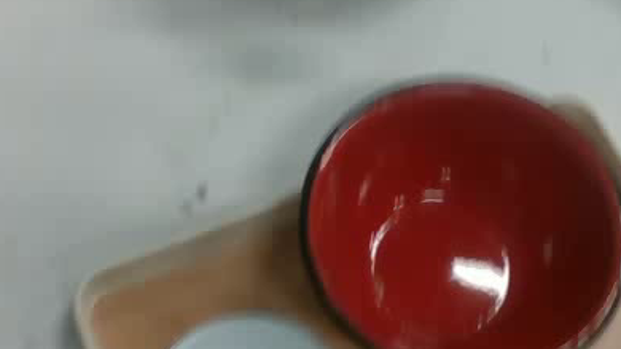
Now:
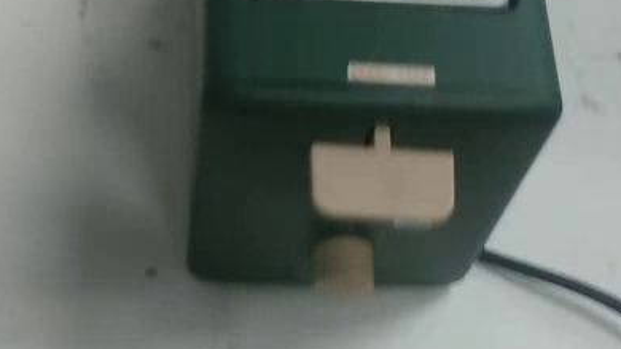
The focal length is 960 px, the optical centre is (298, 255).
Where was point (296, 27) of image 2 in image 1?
out of view
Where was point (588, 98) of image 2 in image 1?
out of view
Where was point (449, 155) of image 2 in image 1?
out of view
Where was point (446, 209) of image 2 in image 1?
out of view
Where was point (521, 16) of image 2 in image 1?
out of view
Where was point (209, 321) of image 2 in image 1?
[273, 1]
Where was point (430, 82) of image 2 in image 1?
out of view
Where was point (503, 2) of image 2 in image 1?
out of view
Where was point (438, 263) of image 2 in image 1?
out of view
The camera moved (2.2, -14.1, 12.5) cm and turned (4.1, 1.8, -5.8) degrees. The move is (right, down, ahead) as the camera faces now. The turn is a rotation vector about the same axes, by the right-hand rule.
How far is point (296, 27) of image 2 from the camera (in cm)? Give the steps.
Match in image 1: out of view, so can't triangulate
Depth by eye ≈ 33.4 cm
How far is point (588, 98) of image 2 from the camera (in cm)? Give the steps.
Match in image 1: out of view, so can't triangulate
Depth by eye ≈ 53.2 cm
